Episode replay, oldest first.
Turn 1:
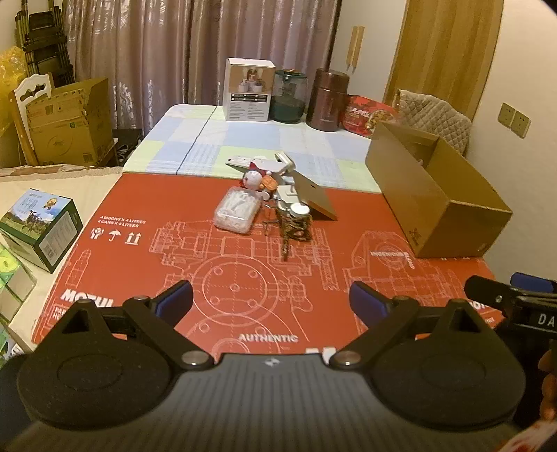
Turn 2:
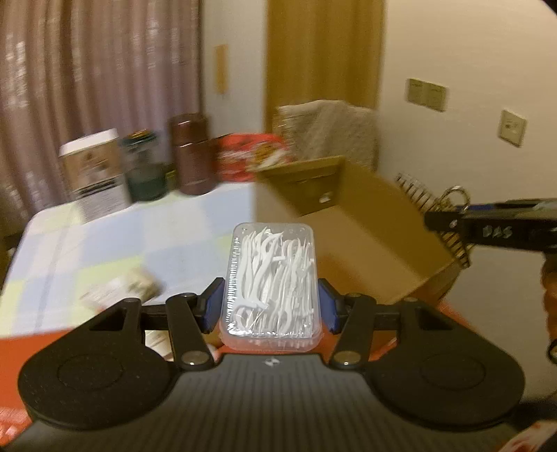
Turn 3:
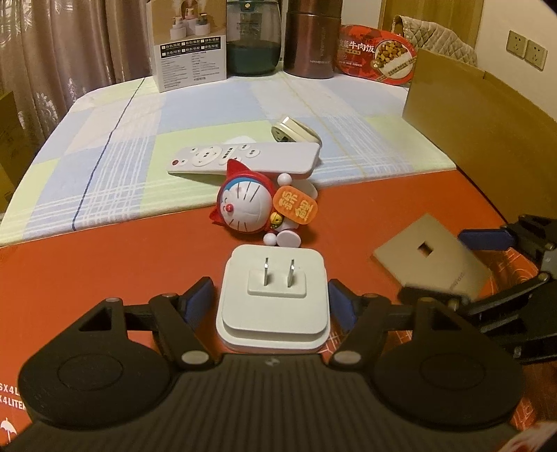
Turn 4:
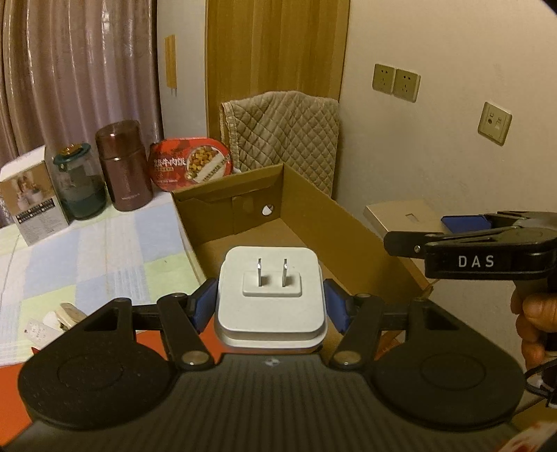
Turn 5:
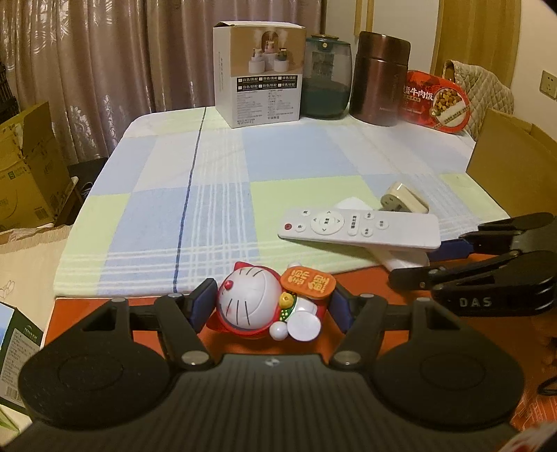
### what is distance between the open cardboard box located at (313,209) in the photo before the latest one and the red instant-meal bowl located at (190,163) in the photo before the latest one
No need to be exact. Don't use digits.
three hundred twenty-seven millimetres

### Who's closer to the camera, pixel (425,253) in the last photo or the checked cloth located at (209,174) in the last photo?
pixel (425,253) in the last photo

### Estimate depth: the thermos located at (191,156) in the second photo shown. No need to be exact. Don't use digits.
five hundred eighty-seven millimetres

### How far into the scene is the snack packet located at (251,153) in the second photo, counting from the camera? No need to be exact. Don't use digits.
six hundred sixty-nine millimetres

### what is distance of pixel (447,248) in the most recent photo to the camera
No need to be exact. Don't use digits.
one hundred ninety-four millimetres

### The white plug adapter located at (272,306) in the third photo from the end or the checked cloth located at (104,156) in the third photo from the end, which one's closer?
the white plug adapter

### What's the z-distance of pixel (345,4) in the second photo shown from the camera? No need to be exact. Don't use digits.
six hundred thirty-one millimetres

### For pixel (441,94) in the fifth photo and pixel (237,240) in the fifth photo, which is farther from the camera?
pixel (441,94) in the fifth photo

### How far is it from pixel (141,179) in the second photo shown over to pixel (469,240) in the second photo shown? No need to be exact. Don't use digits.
six hundred thirty millimetres

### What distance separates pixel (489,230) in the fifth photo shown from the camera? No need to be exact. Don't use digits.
one hundred seventy-eight millimetres

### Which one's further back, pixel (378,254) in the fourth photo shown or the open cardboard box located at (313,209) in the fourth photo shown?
the open cardboard box located at (313,209) in the fourth photo shown

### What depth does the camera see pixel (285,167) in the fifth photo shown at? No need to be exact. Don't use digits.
three hundred thirty-four millimetres

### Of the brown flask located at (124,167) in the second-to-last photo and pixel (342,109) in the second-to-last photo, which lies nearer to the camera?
the brown flask located at (124,167) in the second-to-last photo

